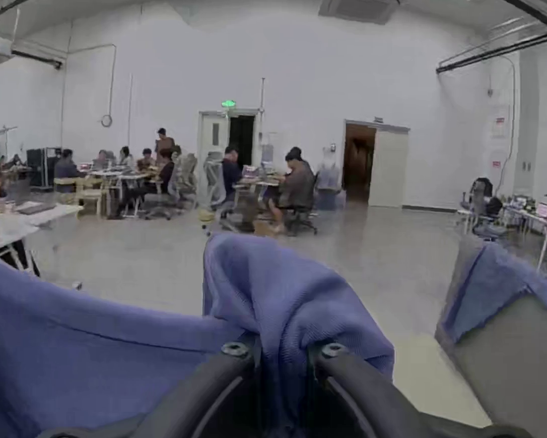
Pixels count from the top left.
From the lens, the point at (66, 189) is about 14.4 ft away.
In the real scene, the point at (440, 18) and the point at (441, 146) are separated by 11.5 ft, point to point.
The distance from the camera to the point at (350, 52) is 19.7 ft.
